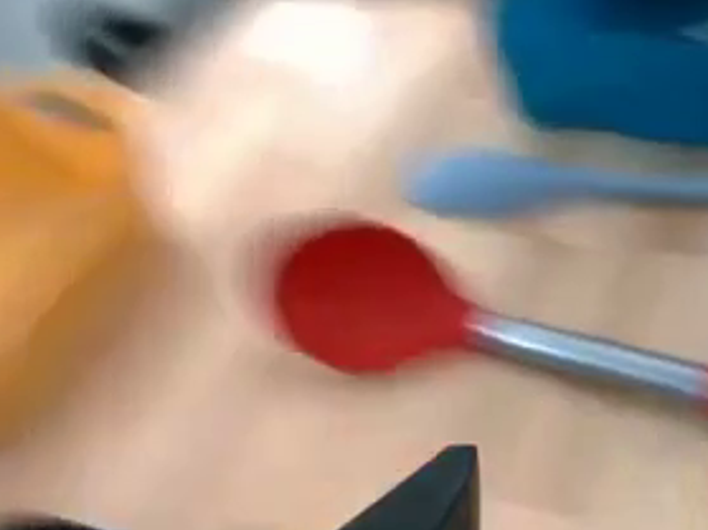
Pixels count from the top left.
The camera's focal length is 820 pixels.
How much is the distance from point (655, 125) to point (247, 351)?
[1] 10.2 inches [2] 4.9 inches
[1]

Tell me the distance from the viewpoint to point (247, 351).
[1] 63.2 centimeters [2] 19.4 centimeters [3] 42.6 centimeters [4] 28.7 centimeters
[3]

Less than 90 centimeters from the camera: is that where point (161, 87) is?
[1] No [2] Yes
[2]

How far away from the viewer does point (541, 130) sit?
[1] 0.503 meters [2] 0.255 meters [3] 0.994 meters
[1]

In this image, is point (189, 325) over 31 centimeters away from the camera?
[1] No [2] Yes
[2]

